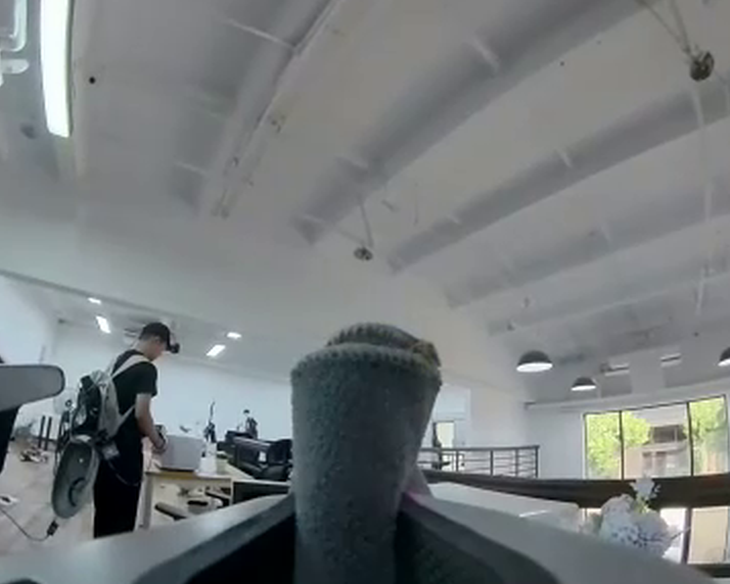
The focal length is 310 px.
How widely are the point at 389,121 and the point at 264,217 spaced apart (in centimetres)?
187.7

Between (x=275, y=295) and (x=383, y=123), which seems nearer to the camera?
(x=383, y=123)

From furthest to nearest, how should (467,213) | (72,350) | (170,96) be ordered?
1. (72,350)
2. (467,213)
3. (170,96)

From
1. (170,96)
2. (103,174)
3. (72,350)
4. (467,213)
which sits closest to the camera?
(170,96)

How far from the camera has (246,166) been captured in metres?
2.675

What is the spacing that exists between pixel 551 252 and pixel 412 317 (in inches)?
89.31

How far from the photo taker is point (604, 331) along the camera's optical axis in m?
5.300

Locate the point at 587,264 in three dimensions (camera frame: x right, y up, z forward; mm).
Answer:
(3205, 487, 3996)

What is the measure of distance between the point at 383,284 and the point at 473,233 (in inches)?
59.37

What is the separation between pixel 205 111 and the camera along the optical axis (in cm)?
220.0

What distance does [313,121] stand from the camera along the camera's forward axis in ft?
8.369

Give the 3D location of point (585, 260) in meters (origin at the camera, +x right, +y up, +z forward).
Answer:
(3.041, 0.521, 3.837)

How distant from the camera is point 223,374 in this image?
18.780 feet

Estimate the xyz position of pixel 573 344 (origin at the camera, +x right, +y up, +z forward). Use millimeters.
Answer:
(4397, -960, 5778)

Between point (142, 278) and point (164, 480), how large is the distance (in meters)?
1.999

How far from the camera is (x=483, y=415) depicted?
18.311 feet

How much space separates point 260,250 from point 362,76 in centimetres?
215.8

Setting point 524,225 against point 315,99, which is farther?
point 524,225

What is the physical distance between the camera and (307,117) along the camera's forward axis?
2507 mm

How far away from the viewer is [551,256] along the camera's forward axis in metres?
4.214

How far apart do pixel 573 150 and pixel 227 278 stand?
12.490 ft

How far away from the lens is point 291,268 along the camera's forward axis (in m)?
3.762

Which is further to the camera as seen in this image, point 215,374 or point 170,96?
point 215,374
